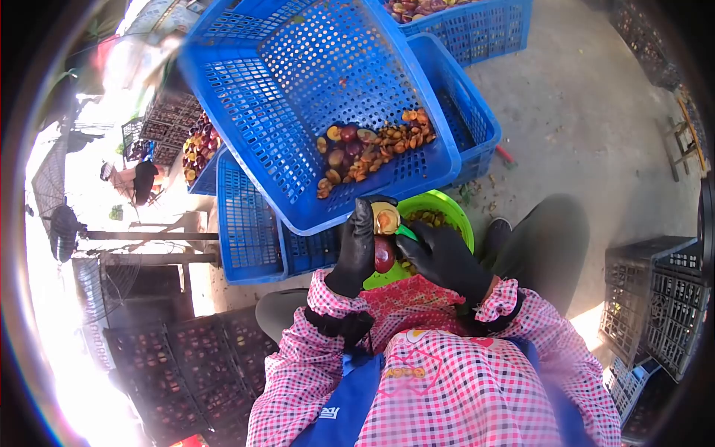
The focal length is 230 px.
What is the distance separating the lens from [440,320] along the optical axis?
1.166ft

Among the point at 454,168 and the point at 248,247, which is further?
the point at 248,247

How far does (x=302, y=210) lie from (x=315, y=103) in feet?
1.068

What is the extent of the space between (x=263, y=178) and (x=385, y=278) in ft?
1.288

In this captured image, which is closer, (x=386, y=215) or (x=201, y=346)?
(x=386, y=215)

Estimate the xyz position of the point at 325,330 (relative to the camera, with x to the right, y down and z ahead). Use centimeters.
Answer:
(-6.9, 16.1, 33.7)

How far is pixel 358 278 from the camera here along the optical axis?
34.1 centimetres

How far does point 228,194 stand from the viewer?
2.645 ft

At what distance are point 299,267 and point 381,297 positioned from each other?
10.79 inches

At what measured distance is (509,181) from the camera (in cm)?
61.3

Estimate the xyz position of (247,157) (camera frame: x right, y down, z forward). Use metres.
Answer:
(-0.245, -0.147, 0.401)

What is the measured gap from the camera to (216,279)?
1.214 meters

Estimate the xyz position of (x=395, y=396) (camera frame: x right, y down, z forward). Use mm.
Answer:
(25, 152, 166)

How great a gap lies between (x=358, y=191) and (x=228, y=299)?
118.6 centimetres

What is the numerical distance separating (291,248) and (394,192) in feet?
1.207

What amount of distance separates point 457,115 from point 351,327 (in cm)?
70.4

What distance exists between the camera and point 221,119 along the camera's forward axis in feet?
1.157

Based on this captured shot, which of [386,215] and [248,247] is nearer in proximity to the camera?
[386,215]

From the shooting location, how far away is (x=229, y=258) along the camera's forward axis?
763 mm

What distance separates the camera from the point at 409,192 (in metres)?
0.382

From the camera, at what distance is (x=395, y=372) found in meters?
0.196
